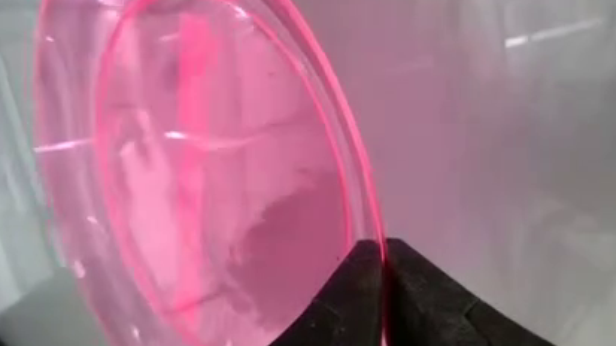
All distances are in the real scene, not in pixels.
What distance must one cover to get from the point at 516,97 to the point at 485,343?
94 mm

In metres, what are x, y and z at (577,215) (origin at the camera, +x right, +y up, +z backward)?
(0.077, -0.012, -0.132)

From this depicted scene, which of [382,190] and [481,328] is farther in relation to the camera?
[382,190]

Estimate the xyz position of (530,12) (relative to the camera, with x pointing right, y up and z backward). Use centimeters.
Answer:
(6.0, 4.3, -12.7)

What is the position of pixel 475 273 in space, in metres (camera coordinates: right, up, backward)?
(0.055, -0.033, -0.153)

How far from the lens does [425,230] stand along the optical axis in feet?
0.524

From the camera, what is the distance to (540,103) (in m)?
0.131

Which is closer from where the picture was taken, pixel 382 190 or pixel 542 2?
pixel 542 2

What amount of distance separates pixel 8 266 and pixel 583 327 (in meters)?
0.351

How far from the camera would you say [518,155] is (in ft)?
0.450

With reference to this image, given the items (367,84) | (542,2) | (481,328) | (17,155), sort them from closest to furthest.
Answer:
1. (481,328)
2. (542,2)
3. (367,84)
4. (17,155)

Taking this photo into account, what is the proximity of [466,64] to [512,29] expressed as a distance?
1.6 cm

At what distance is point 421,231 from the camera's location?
0.527ft

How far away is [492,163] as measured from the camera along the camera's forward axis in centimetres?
14.2

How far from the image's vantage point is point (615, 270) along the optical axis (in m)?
0.129

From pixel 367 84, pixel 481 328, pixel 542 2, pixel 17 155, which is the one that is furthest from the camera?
pixel 17 155

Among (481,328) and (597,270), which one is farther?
(597,270)

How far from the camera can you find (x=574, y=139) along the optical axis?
0.420 ft

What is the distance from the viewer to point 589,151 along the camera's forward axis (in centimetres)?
12.6

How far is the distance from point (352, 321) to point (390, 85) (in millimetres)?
103

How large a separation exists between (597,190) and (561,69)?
0.114 feet

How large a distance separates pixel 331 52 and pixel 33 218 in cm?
23.5

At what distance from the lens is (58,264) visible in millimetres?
301
